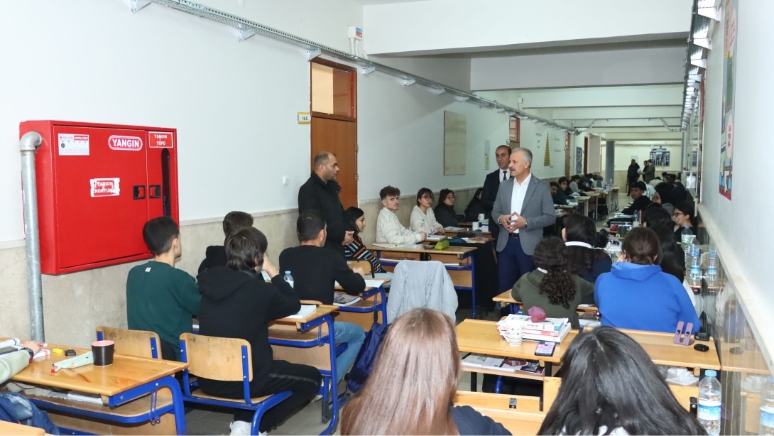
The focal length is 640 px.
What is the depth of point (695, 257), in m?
5.03
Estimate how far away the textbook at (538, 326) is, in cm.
314.1
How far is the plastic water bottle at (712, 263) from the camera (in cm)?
419.5
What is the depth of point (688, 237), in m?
5.78
